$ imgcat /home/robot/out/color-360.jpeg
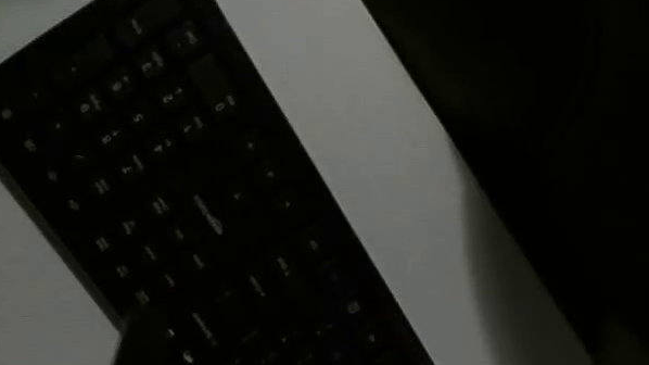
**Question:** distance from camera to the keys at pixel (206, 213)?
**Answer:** 16.8 inches

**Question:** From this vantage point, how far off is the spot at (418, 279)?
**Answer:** 19.0 inches

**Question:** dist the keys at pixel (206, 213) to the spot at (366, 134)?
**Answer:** 3.9 inches

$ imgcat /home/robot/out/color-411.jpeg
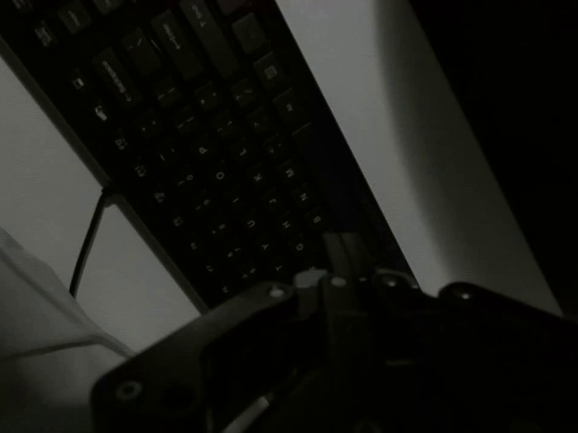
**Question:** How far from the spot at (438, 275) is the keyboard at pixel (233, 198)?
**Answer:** 7.2 inches

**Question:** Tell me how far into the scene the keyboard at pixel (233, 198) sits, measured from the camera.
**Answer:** 10.9 inches

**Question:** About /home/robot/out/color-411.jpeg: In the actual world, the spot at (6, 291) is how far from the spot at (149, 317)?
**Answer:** 3.7 inches

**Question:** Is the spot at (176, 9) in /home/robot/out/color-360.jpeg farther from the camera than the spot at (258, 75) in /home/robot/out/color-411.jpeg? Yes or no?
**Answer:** yes

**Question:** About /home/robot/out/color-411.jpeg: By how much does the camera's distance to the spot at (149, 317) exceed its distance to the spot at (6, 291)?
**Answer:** 2.2 inches

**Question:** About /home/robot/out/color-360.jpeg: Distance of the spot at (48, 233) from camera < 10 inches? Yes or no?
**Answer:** no

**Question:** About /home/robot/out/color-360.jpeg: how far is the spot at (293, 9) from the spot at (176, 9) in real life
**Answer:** 2.4 inches

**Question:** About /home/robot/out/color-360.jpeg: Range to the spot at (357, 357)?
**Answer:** 18.6 inches

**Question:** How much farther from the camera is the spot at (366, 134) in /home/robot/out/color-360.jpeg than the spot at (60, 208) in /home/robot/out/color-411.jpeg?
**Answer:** 7.2 inches

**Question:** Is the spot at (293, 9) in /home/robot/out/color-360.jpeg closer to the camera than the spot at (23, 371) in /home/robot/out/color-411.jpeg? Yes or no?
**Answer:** no

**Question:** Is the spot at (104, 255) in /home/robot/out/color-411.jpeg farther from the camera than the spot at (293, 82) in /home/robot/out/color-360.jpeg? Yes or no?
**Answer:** no

